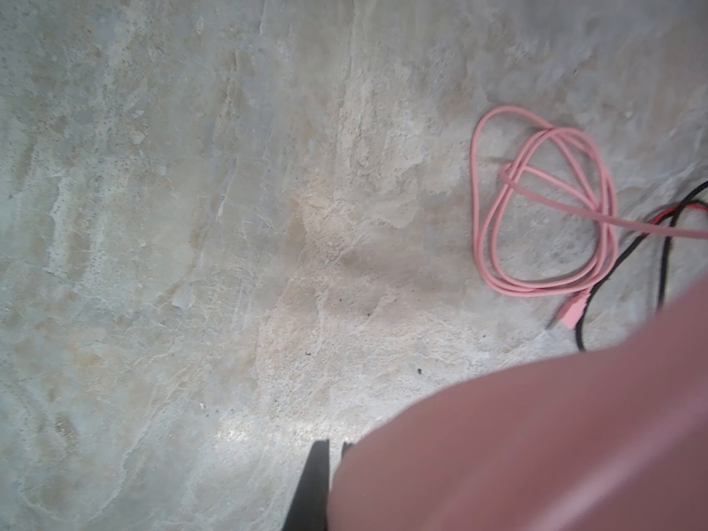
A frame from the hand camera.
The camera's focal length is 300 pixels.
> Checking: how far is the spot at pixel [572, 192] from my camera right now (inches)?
~11.4 in.
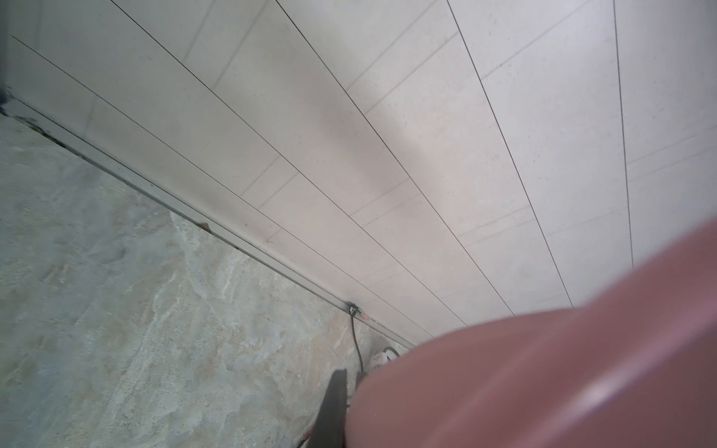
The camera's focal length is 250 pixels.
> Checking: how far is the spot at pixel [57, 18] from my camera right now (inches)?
~10.8 in.
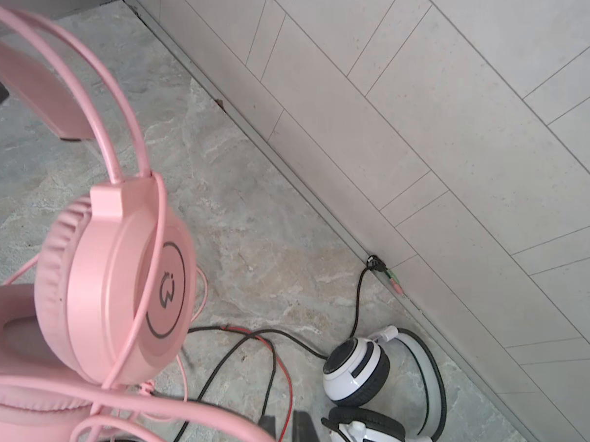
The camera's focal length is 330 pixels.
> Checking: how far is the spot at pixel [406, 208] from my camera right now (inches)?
~21.5 in.
